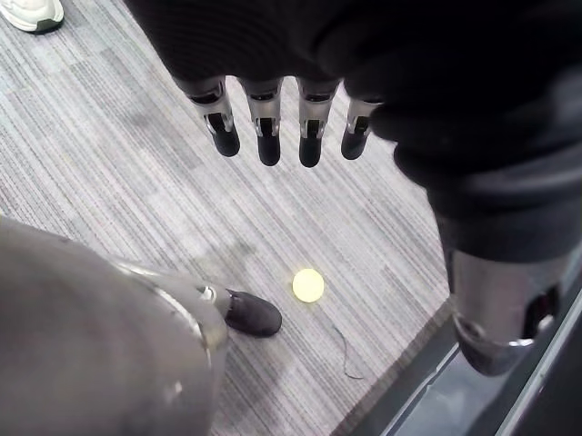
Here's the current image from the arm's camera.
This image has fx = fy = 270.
Depth estimate for point [313, 101], please.
A) 22.0 cm B) 12.7 cm
Answer: B
closer one? point [496, 389] / point [228, 54]
A) point [228, 54] B) point [496, 389]
Answer: A
Depth reading at point [336, 307]?
A) 149.6 cm B) 56.4 cm C) 34.6 cm D) 91.8 cm
Answer: B
Camera-to-point [500, 312] range?
A) 7.6 cm B) 15.8 cm C) 5.3 cm D) 11.0 cm
Answer: A
Point [529, 137] closer than 7.4 cm to the lens?
A) Yes B) No
Answer: A
Where along the depth axis is point [397, 277], counting from the camera?
A) 60.8 cm B) 37.2 cm
Answer: A
I'm wondering how far point [496, 389] is from point [228, 54].
A) 60.3 cm B) 97.1 cm C) 37.5 cm
Answer: A
Give an estimate of the distance between point [397, 277] and point [313, 101].
A) 228.5 cm B) 55.2 cm C) 464.8 cm D) 112.3 cm
Answer: B
